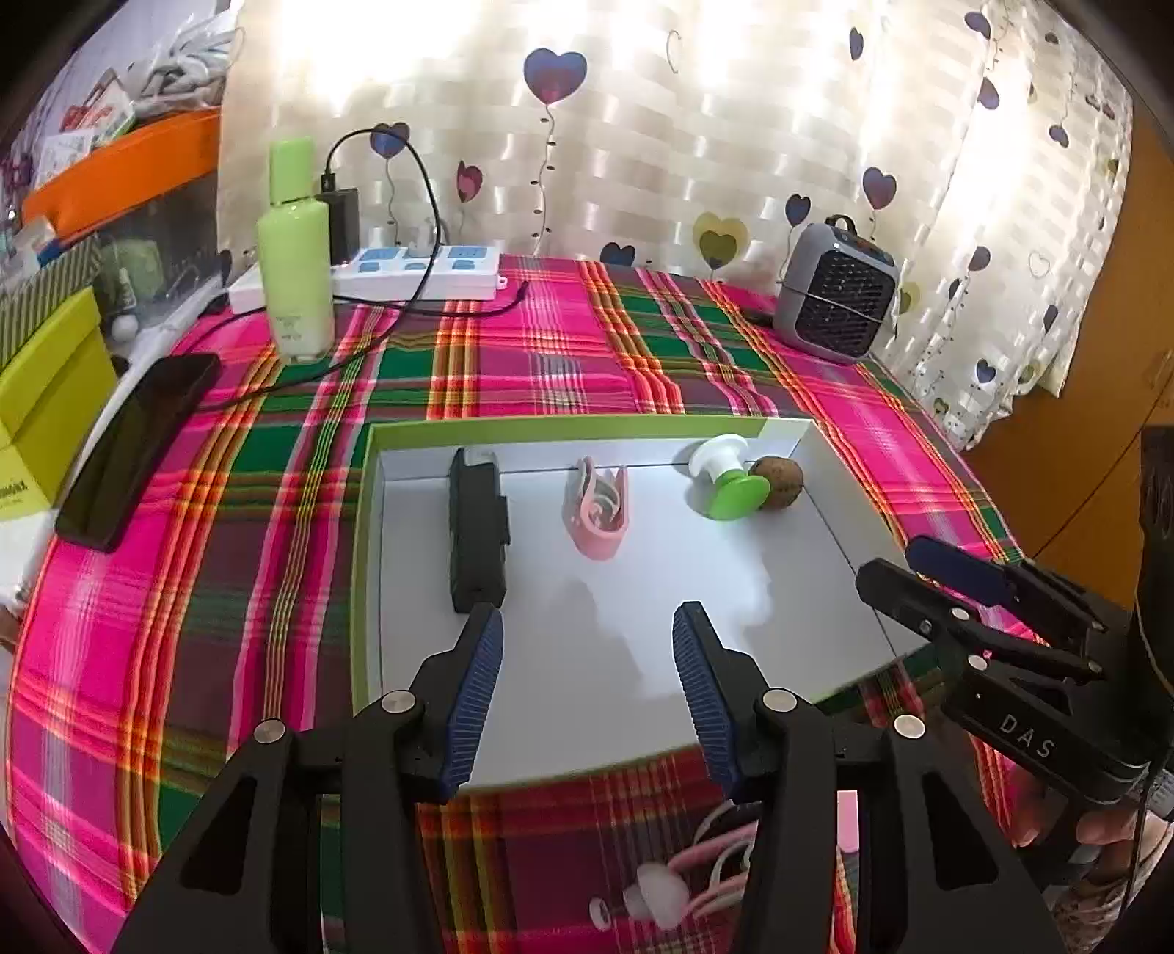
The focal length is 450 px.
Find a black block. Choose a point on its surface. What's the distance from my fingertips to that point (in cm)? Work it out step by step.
Where the fingertips would meet: pixel (585, 617), depth ≈ 13.1 cm
Black block: pixel (478, 533), depth ≈ 16.3 cm
Ahead = object depth − fingertip depth = 16.3 − 13.1 = 3.2 cm
Right of the fingertips ≈ -4.0 cm
Down from the fingertips ≈ -2.2 cm
Distance = √(ahead² + right² + down²) = √(3.2² + (-4.0)² + (-2.2)²) = 5.6 cm
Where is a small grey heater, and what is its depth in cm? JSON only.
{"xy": [837, 290], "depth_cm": 33.9}
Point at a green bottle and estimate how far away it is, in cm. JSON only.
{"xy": [293, 257], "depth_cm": 20.0}
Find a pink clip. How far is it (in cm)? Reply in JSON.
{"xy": [599, 507], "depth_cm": 19.4}
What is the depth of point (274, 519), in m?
0.177
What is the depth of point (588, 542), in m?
0.190
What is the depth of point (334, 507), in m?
0.188
